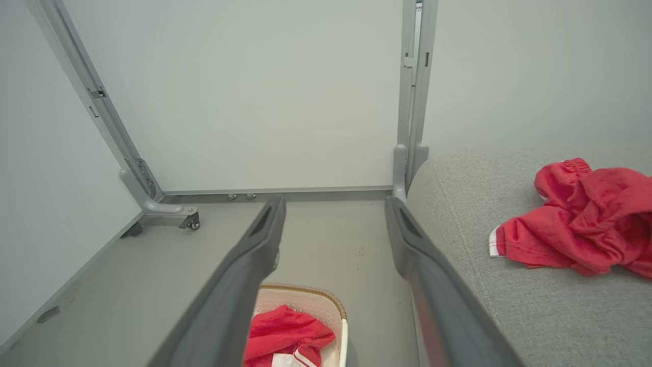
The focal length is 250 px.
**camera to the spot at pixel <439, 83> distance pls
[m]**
0.694 meters

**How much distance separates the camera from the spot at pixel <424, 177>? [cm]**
51.9 centimeters

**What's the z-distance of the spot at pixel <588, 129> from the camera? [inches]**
27.9 inches

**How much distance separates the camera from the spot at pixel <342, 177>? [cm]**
89.6 centimeters

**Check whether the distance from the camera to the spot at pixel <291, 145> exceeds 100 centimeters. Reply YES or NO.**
NO

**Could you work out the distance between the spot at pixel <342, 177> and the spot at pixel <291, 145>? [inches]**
8.4 inches

